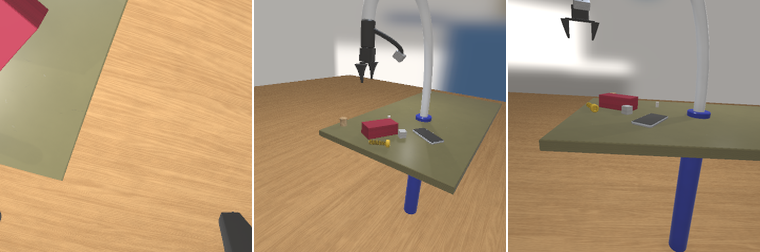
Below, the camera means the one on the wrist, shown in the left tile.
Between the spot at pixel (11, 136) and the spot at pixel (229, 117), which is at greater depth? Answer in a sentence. Ranking the spot at pixel (11, 136) and the spot at pixel (229, 117) by depth, the farther comes out as the spot at pixel (229, 117).
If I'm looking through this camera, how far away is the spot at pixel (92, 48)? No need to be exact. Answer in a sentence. From the viewpoint of this photo, the spot at pixel (92, 48) is 361 mm away.
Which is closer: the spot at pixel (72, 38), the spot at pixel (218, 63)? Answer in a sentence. Looking at the spot at pixel (72, 38) and the spot at pixel (218, 63), the camera sits closer to the spot at pixel (72, 38).
